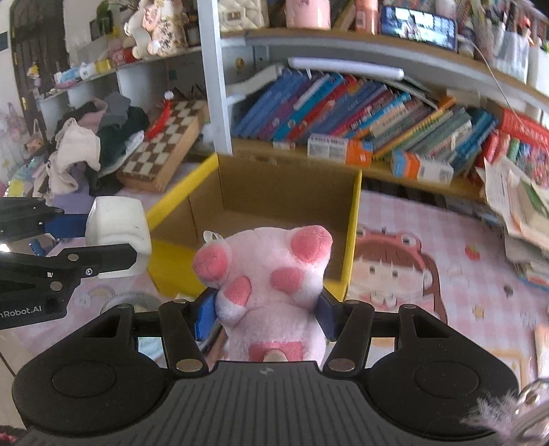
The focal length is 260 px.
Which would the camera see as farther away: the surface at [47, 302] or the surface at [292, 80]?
The farther one is the surface at [292, 80].

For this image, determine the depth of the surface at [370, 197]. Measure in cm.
Roughly 51.5 cm from the viewpoint.

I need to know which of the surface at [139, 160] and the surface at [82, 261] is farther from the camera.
The surface at [139, 160], I'd say.

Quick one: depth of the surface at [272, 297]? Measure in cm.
12.2 cm.

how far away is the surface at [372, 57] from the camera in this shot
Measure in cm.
Somewhere near 55.4 cm.

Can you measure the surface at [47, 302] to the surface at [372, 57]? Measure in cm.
Around 76.8 cm, point to point.

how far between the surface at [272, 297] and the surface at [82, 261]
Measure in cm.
~10.7 cm

